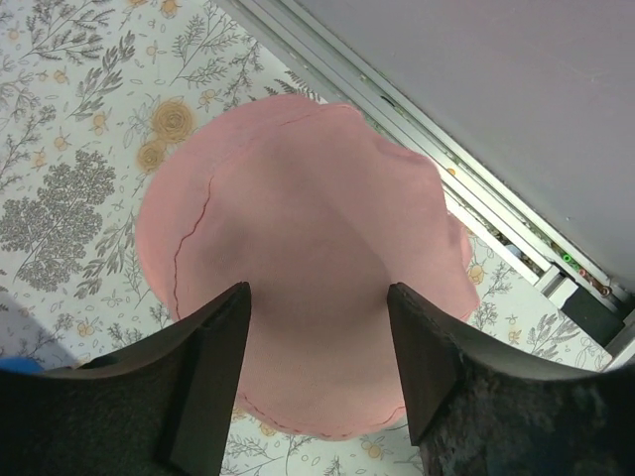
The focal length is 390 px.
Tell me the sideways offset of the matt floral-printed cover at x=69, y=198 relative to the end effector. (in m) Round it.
0.26 m left, approximately.

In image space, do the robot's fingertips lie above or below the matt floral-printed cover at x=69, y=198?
The robot's fingertips appear below the matt floral-printed cover at x=69, y=198 in the shot.

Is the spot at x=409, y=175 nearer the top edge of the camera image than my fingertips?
Yes.

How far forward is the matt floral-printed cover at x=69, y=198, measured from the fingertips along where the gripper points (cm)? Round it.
21 cm.

